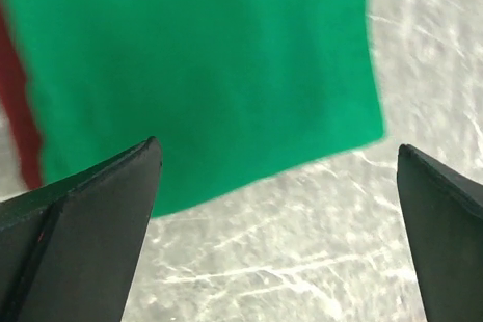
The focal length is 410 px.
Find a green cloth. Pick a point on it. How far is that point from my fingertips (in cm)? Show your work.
Where the fingertips would meet: pixel (278, 151), depth ≈ 14.9 cm
Green cloth: pixel (190, 17), depth ≈ 27.4 cm
Ahead = object depth - fingertip depth = 27.4 - 14.9 = 12.5 cm
Right of the fingertips ≈ -6.4 cm
Down from the fingertips ≈ -7.6 cm
Distance = √(ahead² + right² + down²) = √(12.5² + (-6.4)² + (-7.6)²) = 16.0 cm
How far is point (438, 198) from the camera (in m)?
0.106
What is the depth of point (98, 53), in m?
0.260
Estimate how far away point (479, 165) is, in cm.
56.7
